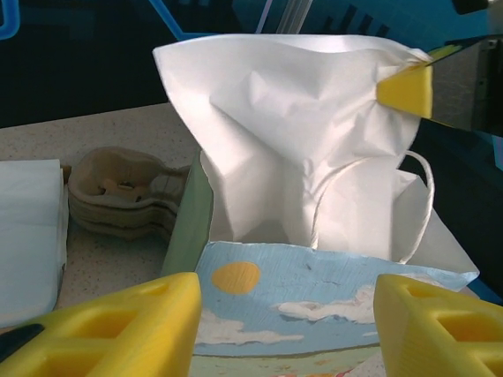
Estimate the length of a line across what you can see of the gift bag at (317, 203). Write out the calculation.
Actual size: about 25.3 cm
Opposite edges: (311, 35), (323, 350)
Size in pixels = sqrt((323 - 311)^2 + (350 - 35)^2) = 315 px
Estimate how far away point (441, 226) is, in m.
0.290
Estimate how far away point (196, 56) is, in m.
0.227
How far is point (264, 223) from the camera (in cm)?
25.2
